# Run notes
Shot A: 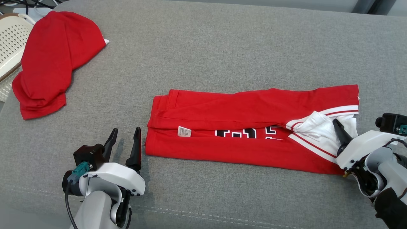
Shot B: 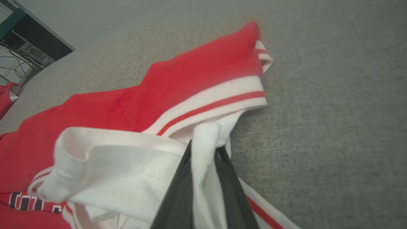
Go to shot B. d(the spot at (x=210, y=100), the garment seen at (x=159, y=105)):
3.7 centimeters.
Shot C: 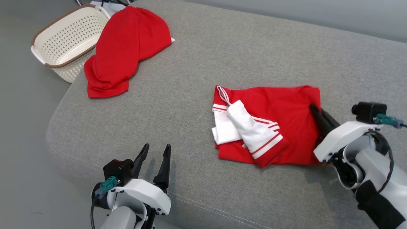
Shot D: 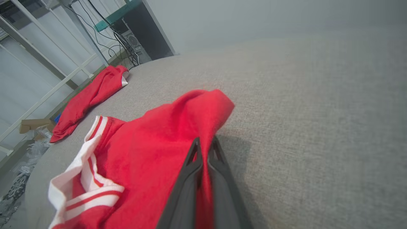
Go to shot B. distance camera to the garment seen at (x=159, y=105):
10.4 centimeters.
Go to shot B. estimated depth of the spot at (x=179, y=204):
6.0 centimeters.
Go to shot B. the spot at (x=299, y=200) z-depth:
6.8 centimeters.
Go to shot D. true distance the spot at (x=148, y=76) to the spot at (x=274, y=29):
41.6 centimeters.
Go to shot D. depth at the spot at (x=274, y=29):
48.3 centimeters.
